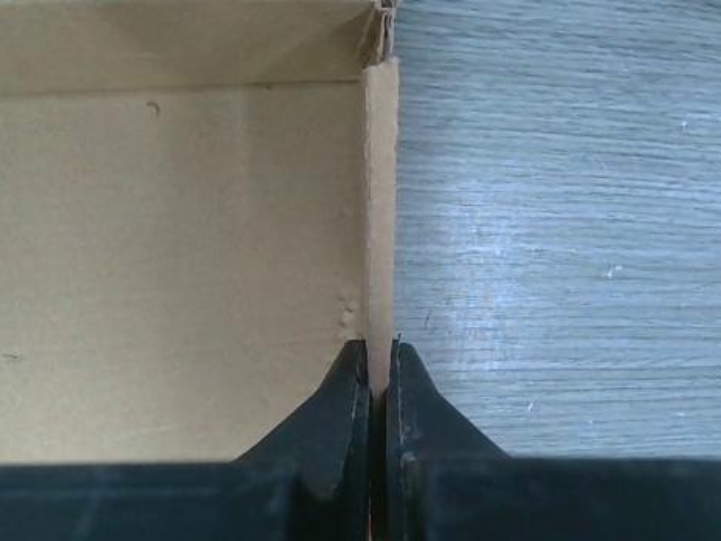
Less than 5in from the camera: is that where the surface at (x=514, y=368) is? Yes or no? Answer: No.
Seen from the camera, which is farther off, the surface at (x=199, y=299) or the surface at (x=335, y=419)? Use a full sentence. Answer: Measured from the camera, the farther of the surface at (x=199, y=299) and the surface at (x=335, y=419) is the surface at (x=199, y=299).
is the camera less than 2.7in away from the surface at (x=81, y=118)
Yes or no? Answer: No.
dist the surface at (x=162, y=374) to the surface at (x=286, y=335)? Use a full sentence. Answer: The distance of the surface at (x=162, y=374) from the surface at (x=286, y=335) is about 1.4in.
